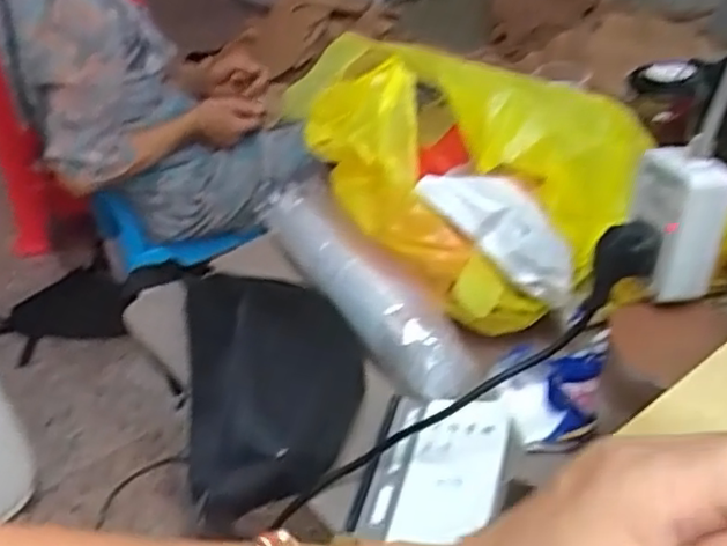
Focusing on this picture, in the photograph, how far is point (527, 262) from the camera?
0.630 meters

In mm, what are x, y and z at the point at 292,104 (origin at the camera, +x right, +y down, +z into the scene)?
(-67, -161, 765)

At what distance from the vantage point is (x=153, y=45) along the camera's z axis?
1235mm

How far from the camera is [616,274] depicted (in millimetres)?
514

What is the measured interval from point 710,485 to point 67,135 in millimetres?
1046

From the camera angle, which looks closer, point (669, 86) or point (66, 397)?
point (669, 86)

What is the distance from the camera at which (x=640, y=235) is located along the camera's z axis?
0.496m

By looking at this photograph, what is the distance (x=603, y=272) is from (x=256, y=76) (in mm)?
954

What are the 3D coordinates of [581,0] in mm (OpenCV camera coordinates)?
(649, -808, 2353)

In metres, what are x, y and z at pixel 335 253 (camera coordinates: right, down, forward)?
(-0.025, -0.017, 0.730)

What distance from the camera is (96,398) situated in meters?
1.483

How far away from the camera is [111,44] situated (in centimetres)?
112.6

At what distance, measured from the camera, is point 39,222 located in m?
1.768

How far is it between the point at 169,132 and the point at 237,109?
0.114m

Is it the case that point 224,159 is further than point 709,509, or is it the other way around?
point 224,159

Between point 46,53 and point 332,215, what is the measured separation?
1.900 ft

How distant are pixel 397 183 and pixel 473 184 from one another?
0.225ft

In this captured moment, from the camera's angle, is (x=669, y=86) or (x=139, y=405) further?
(x=139, y=405)

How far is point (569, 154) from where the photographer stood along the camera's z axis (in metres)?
0.638

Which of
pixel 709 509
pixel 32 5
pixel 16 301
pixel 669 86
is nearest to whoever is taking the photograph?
pixel 709 509

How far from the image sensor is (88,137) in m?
1.102

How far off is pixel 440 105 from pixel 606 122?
0.173 m

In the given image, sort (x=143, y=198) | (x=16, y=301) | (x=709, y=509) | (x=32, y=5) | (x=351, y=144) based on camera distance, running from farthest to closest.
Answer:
(x=16, y=301)
(x=143, y=198)
(x=32, y=5)
(x=351, y=144)
(x=709, y=509)
